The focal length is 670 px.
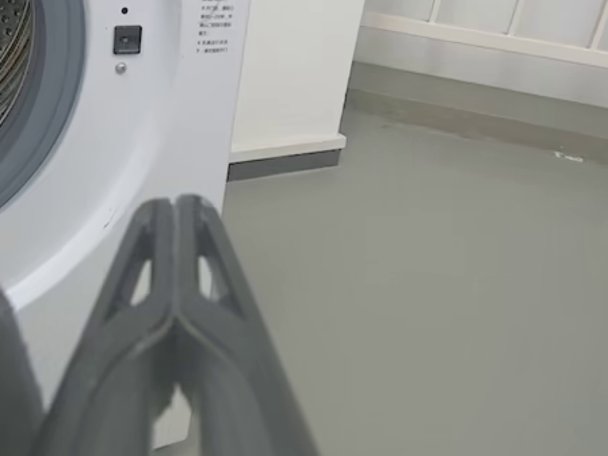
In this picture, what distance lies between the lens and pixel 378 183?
58.64 inches

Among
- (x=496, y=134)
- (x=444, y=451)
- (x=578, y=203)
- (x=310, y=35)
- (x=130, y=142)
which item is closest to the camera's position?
(x=130, y=142)

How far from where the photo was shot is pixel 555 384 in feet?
3.345

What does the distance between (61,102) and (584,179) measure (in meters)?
1.471

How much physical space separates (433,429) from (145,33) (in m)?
0.635

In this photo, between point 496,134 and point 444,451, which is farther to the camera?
point 496,134

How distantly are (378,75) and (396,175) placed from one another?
633 mm

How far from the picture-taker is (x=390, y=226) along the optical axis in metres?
1.336

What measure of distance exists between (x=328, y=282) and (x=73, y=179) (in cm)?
66.0

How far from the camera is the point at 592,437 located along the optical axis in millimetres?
943

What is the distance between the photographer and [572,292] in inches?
48.84

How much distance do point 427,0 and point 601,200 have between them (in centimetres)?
76.8

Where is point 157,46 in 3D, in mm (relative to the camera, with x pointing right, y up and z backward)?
(-114, 142, -508)

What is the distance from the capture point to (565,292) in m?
1.236

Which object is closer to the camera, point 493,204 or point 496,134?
point 493,204

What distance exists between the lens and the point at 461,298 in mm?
1164

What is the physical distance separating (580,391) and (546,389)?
4.9 cm

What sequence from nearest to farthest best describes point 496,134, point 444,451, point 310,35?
point 444,451 → point 310,35 → point 496,134

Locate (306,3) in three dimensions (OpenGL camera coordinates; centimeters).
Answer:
(0.5, 43.2, -127.9)

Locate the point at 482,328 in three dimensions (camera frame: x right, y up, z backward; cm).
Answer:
(27.0, -15.3, -110.8)

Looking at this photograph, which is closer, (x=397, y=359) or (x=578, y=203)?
(x=397, y=359)

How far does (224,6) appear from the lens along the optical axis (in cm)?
50.8

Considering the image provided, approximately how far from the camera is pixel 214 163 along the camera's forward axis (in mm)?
577
